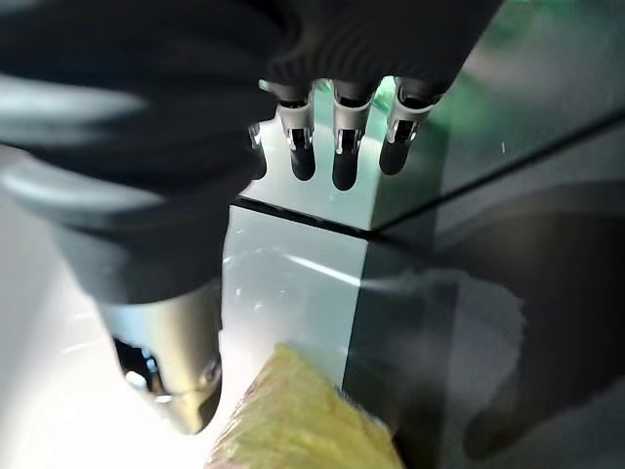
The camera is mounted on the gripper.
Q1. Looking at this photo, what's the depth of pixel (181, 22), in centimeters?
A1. The depth is 4.1 cm.

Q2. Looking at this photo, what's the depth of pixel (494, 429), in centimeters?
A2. The depth is 15.0 cm.

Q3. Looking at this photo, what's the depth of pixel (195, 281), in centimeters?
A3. The depth is 7.0 cm.

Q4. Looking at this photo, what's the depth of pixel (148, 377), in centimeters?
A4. The depth is 7.8 cm.

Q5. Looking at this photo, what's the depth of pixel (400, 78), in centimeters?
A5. The depth is 10.8 cm.

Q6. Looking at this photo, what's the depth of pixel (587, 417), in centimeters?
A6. The depth is 11.1 cm.

